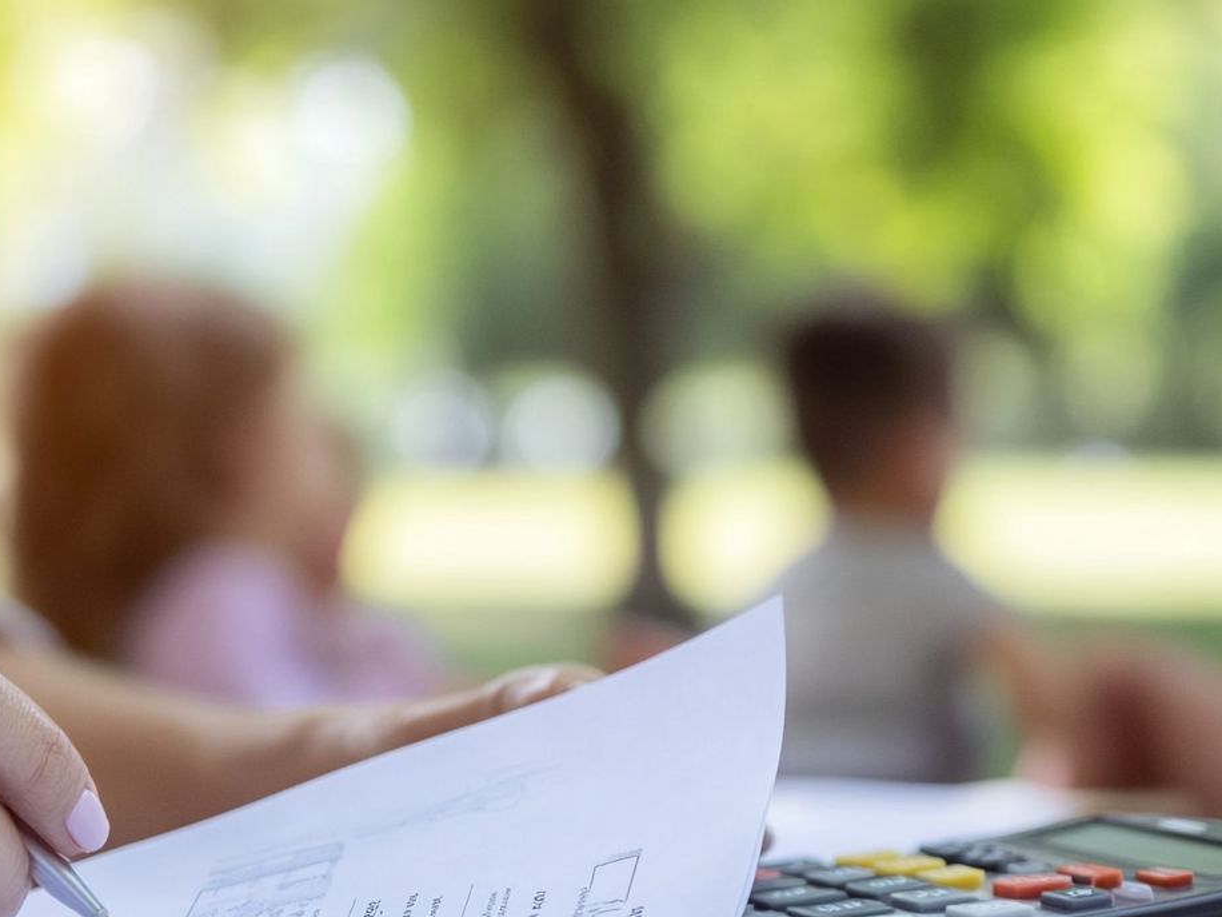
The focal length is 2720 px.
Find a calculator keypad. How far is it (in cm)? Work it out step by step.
Location: (931, 893)
Edge pixels: (743, 913), (1190, 877)
Size in pixels = √((1190 - 743)² + (913 - 877)²) = 448 px
Real size ≈ 10.6 cm
Distance = focal length × real size / size in pixels = 2720 × 10.6 / 448 = 64.4 cm
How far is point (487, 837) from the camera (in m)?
0.632
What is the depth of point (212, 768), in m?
0.814
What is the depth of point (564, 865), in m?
0.611
